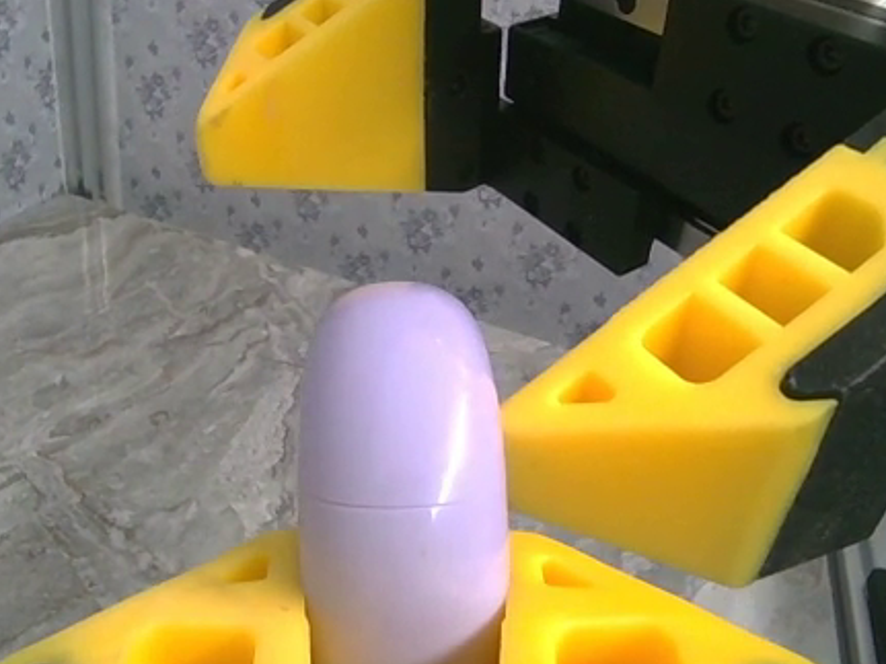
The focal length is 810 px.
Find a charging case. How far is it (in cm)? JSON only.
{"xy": [403, 488], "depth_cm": 7.0}
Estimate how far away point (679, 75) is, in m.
0.154
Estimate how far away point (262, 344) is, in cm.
63.2
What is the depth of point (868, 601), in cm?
48.9
